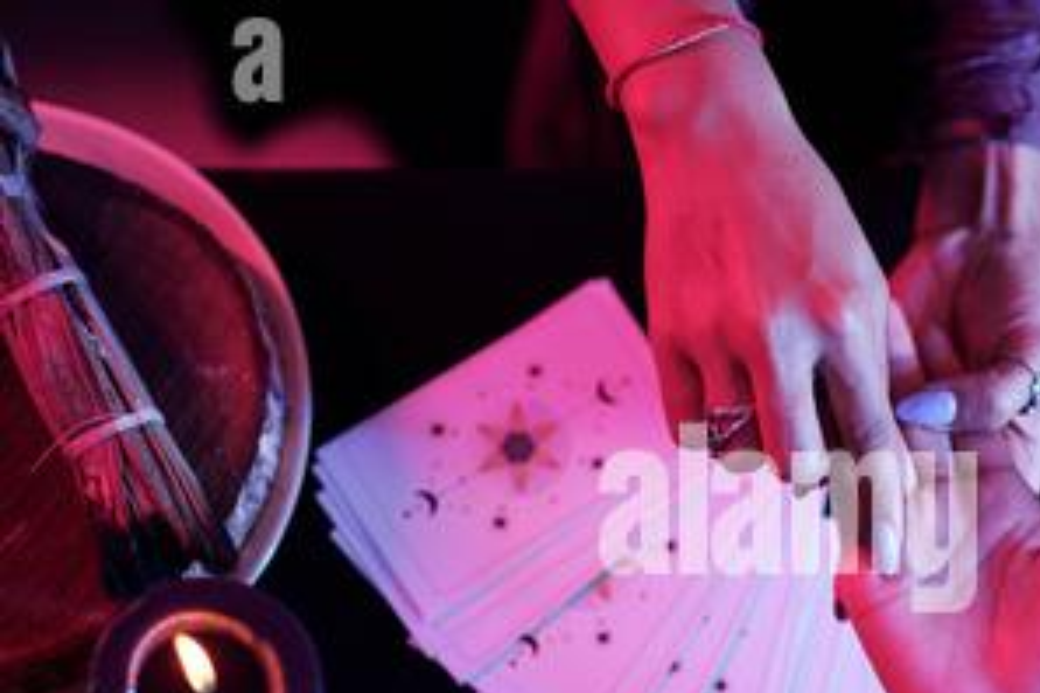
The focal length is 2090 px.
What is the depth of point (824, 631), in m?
0.760
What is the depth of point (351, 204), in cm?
77.7
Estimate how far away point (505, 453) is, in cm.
77.0
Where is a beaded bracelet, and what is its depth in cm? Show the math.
Position in the image: (674, 50)
Edge pixels: (604, 92), (744, 19)
Apparent size = √((744 - 604)² + (92 - 19)²) = 158 px
Actual size ≈ 5.7 cm
Distance from the camera = focal length × actual size / apparent size = 2090 × 5.7 / 158 = 75.4 cm
